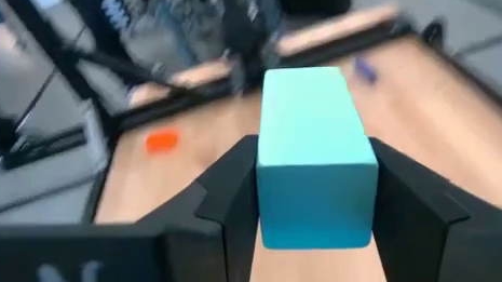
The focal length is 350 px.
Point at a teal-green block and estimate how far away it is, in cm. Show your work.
Location: (316, 156)
Endpoints: (257, 158), (376, 158)
Apparent size = 376 - 257 = 119 px
Real size ~ 2.9 cm
Depth = focal length * real size / apparent size = 350 * 2.9 / 119 = 8.5 cm
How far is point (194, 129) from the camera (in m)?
0.750
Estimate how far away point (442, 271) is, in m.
0.060
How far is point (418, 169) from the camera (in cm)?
8.1
